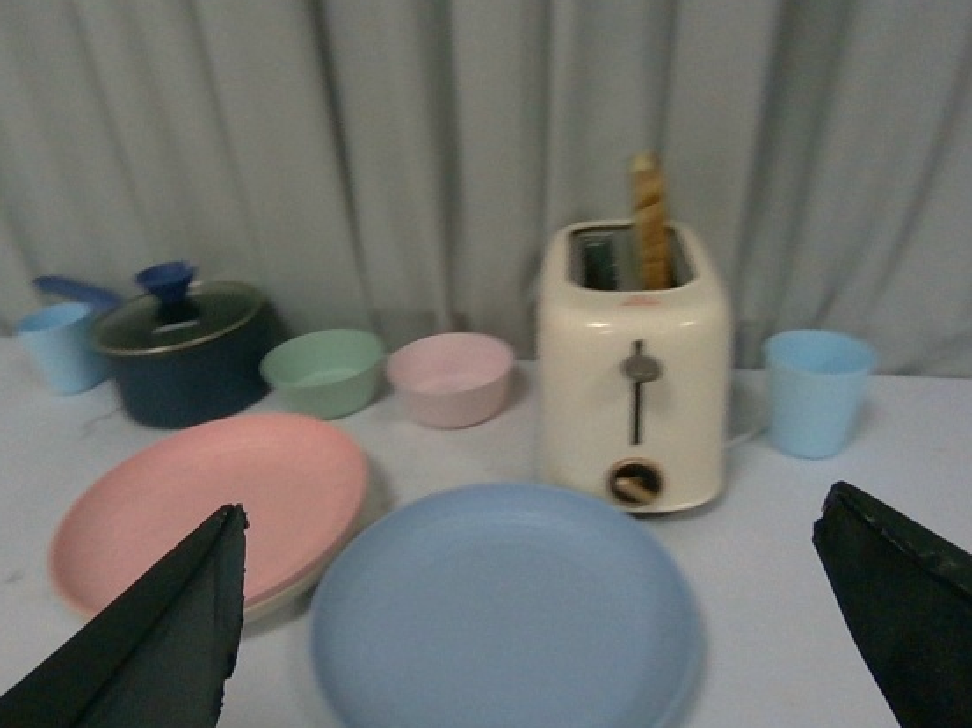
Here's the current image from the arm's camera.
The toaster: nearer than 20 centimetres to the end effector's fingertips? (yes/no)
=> no
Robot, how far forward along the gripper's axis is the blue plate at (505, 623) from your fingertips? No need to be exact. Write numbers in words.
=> twenty-one centimetres
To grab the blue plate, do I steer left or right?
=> right
